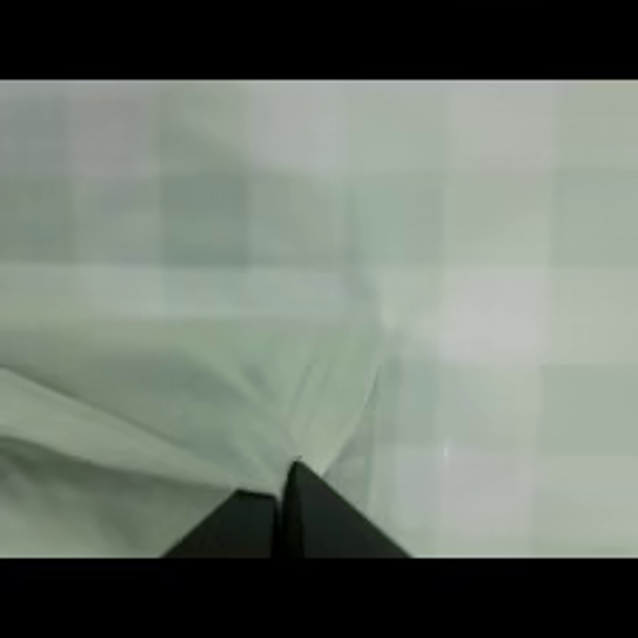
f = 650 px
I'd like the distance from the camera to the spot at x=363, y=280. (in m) 0.282 meters.
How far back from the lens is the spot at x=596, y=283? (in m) 0.266 meters.
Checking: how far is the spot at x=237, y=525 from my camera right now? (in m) 0.146 meters.
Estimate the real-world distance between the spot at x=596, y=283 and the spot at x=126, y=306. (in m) 0.203 meters.
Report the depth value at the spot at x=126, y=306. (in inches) 11.9 inches.
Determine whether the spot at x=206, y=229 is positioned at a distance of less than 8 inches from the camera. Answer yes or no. No.
